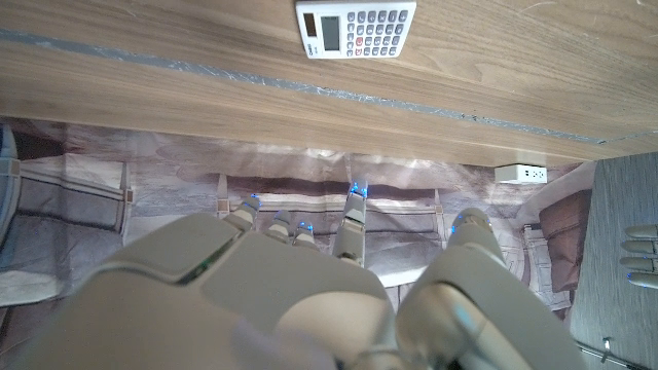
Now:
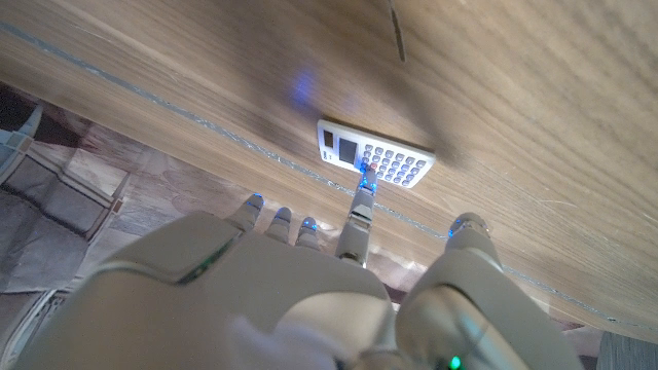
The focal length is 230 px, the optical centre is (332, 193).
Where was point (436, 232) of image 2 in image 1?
[431, 108]
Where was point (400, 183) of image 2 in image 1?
[387, 53]
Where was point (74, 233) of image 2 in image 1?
[104, 230]
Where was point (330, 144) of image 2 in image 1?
[313, 31]
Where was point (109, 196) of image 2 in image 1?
[117, 189]
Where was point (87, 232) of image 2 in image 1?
[115, 226]
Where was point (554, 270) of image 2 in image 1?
[544, 103]
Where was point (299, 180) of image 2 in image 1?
[289, 101]
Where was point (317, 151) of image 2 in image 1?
[300, 50]
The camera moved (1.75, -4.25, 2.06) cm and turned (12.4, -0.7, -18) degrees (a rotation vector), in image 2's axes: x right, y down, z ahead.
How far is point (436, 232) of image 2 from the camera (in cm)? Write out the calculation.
In image 1: (431, 108)
Lens distortion: small, but non-square pixels can throw off triangulation
Depth by eye ≈ 32.2 cm
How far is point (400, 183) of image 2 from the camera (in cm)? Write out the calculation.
In image 1: (387, 53)
Lens distortion: small, but non-square pixels can throw off triangulation
Depth by eye ≈ 19.9 cm
